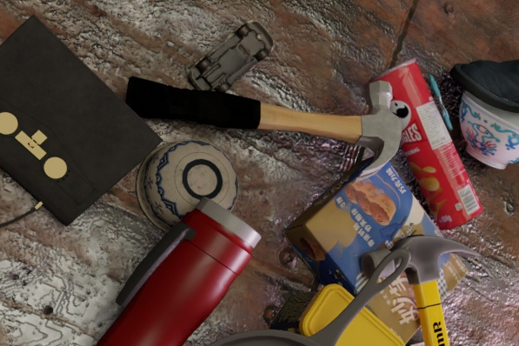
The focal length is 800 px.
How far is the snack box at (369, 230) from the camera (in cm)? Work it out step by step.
Opposite edges: (310, 207), (409, 340)
Real size parallel to the image plane ~ 21.6 cm
Size in pixels = sqrt((409 - 310)**2 + (340 - 207)**2) = 166 px
Depth = focal length * real size / size in pixels = 800 * 21.6 / 166 = 104.1 cm
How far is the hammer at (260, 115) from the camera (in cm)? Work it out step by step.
Opposite edges: (129, 105), (410, 108)
Real size parallel to the image plane ~ 33.5 cm
Size in pixels = sqrt((410 - 129)**2 + (108 - 105)**2) = 281 px
Depth = focal length * real size / size in pixels = 800 * 33.5 / 281 = 95.4 cm
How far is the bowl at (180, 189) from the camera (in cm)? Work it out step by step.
Opposite edges: (135, 184), (238, 184)
Real size parallel to the image plane ~ 11.8 cm
Size in pixels = 238 - 135 = 103 px
Depth = focal length * real size / size in pixels = 800 * 11.8 / 103 = 91.7 cm
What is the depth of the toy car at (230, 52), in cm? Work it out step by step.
Opposite edges: (196, 89), (266, 30)
Real size parallel to the image plane ~ 11.1 cm
Size in pixels = sqrt((266 - 196)**2 + (89 - 30)**2) = 92 px
Depth = focal length * real size / size in pixels = 800 * 11.1 / 92 = 96.5 cm
